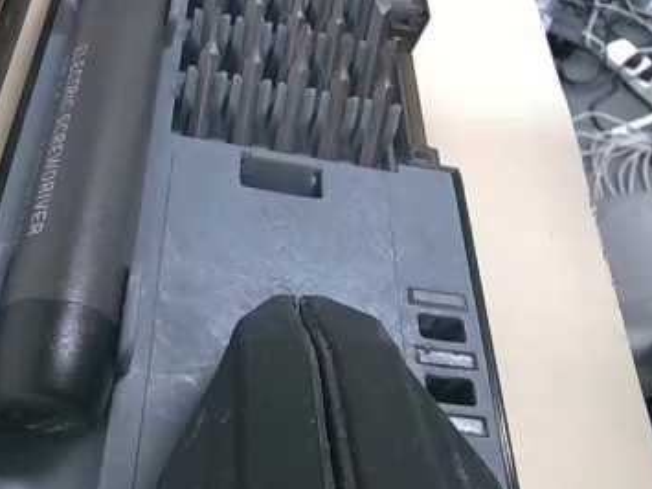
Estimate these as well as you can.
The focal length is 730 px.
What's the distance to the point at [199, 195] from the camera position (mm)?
124 mm
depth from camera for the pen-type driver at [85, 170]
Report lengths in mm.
114 mm
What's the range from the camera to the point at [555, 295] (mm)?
164 mm
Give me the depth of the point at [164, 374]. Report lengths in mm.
102 mm
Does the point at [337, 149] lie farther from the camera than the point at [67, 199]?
yes
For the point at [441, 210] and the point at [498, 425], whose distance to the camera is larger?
the point at [441, 210]
